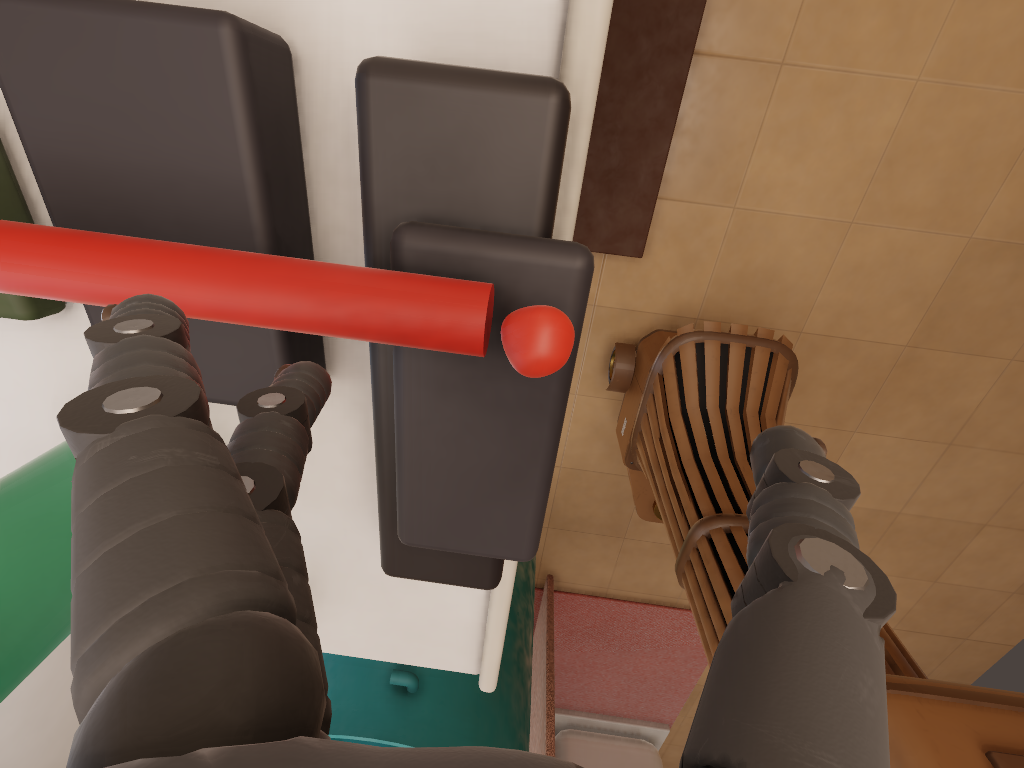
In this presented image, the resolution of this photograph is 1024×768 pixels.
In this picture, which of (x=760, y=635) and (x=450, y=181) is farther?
(x=450, y=181)

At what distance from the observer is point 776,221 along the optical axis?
43.18 inches

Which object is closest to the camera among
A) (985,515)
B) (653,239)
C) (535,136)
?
(535,136)

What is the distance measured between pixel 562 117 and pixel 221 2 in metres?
0.188

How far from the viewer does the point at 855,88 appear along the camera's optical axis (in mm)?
958

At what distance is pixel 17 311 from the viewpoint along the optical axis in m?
0.270

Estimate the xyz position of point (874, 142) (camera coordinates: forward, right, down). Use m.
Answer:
(1.002, 0.852, -0.568)

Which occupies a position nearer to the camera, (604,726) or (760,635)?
(760,635)

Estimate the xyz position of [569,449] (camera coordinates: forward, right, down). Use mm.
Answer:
(1482, 200, 228)

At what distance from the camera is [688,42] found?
93.0 cm

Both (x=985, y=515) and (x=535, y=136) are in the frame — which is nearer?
(x=535, y=136)

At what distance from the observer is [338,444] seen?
1.108 ft

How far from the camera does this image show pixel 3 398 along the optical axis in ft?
1.124

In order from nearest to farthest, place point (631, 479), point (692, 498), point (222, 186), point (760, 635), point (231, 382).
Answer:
point (760, 635), point (222, 186), point (231, 382), point (692, 498), point (631, 479)

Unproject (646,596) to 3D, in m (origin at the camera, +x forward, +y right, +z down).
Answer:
(1.806, 0.570, 0.900)

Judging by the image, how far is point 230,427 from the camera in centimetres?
33.8

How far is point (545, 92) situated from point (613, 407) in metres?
1.275

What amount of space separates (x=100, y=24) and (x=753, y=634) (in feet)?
1.003

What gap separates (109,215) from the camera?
0.709 feet

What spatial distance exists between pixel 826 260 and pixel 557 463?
98.6 cm

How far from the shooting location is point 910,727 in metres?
0.337

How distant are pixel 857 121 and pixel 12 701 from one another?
319.3cm

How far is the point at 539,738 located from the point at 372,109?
5.805 ft
